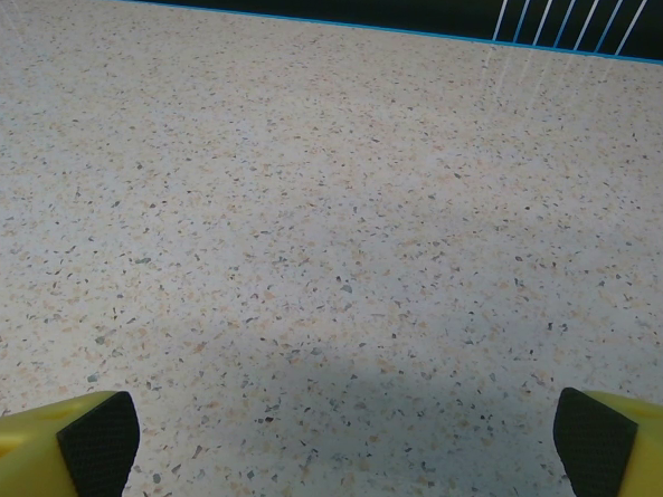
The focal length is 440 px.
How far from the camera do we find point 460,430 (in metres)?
0.167

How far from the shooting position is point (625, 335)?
0.195 meters

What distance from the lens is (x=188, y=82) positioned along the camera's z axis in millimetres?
325

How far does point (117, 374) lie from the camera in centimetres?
17.9

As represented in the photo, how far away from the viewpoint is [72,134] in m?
0.282

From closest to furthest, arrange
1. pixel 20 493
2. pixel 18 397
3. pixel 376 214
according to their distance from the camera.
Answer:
pixel 20 493 → pixel 18 397 → pixel 376 214

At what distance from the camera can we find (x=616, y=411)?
0.075 m

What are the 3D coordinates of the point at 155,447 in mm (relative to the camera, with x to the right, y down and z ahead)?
(-65, 74, 162)

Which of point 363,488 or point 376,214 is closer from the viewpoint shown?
point 363,488

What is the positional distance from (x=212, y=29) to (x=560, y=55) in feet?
0.980

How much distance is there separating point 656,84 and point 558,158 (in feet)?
0.486

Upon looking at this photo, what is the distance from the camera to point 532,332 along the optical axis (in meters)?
0.195

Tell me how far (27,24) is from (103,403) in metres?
0.431

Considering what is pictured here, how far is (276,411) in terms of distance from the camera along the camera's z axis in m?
0.171

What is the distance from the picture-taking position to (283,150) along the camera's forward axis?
27.5 centimetres

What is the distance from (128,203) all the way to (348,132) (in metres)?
0.141

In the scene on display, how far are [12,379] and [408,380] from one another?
0.528 feet

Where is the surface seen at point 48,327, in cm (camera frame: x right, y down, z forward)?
(-12.4, 3.5, 19.3)

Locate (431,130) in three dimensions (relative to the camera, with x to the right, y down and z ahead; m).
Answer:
(0.067, -0.079, 0.292)

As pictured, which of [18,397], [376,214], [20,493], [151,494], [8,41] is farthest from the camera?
[8,41]

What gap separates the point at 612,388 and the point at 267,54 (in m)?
0.326

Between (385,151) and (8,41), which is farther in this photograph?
(8,41)

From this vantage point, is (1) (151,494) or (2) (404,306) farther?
(2) (404,306)
